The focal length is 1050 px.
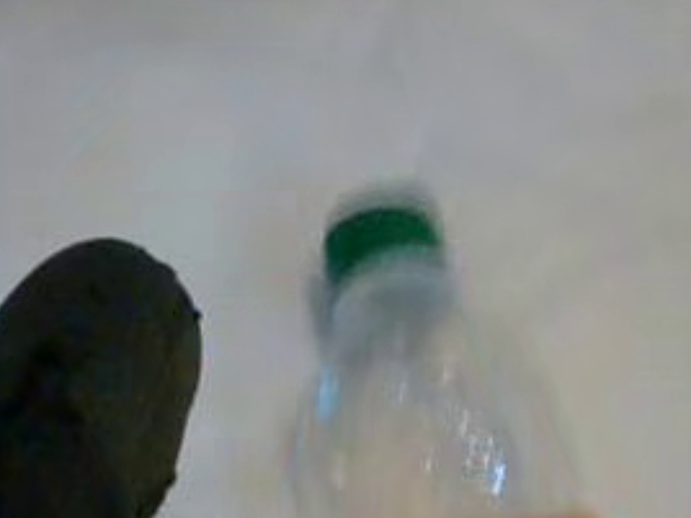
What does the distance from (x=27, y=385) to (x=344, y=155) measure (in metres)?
0.234

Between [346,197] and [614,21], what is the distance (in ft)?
0.447

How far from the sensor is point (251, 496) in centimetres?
24.6

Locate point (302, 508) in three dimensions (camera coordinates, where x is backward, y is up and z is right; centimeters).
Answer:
(-24.6, -5.7, -0.9)

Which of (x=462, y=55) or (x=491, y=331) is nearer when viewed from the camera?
(x=491, y=331)

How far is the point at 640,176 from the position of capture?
12.96 inches

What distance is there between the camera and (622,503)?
0.263 metres

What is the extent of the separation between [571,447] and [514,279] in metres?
0.050

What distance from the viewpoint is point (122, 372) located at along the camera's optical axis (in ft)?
0.287

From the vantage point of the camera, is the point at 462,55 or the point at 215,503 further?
the point at 462,55

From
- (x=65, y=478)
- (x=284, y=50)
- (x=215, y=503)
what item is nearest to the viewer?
(x=65, y=478)

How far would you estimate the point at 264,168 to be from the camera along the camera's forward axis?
29.7cm

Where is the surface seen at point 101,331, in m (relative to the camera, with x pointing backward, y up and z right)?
(-0.087, -0.006, -0.019)

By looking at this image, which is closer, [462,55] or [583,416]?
[583,416]

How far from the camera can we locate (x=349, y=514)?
9.24 inches

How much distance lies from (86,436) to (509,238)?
232 mm

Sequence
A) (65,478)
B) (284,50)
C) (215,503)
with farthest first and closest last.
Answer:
1. (284,50)
2. (215,503)
3. (65,478)

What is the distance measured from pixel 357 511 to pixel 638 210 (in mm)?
143

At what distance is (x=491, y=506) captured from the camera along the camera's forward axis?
0.705 feet

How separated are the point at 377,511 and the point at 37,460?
0.161 m

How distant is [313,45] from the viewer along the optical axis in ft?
1.076

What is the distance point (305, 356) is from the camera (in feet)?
0.874

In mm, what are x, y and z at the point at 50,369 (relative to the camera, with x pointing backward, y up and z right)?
(-79, -8, -21)
